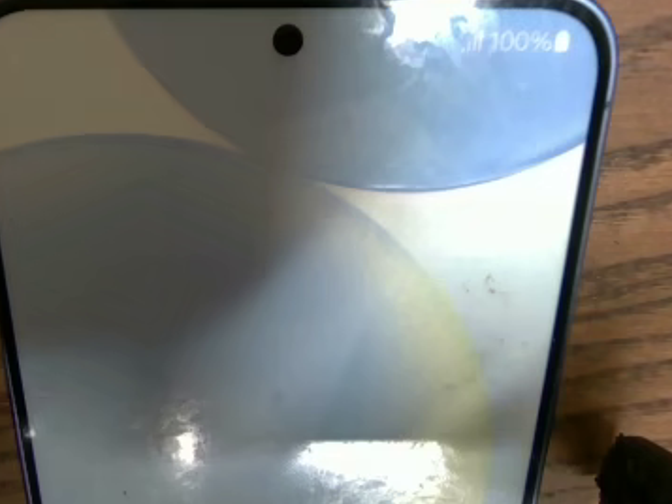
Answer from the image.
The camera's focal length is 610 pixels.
**Question:** Report the depth difference of pixel (599, 478) with respect to pixel (526, 0). Give it in centimeters. Round it.
**Answer:** 3

**Question:** How far is pixel (245, 83) from where the picture was taken (centimeters)? Round it.
**Answer:** 7

**Question:** Estimate depth: pixel (390, 397). Give it in centimeters. Round it.
**Answer:** 9

